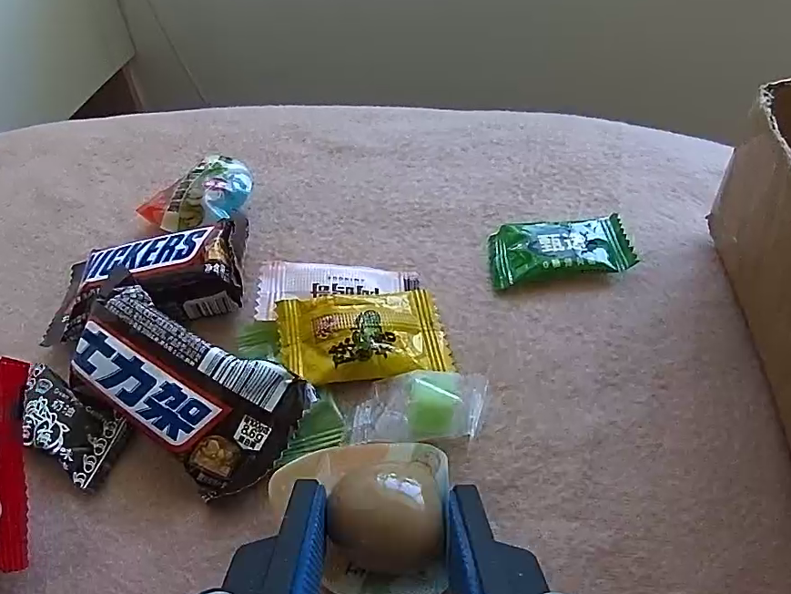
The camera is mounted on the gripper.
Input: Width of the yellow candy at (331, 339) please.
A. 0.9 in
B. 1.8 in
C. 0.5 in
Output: A
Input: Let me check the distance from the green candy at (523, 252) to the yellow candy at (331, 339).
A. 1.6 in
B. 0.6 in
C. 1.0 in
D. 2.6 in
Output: D
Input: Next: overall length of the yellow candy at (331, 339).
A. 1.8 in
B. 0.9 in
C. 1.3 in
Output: A
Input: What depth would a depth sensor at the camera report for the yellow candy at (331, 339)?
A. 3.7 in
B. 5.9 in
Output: B
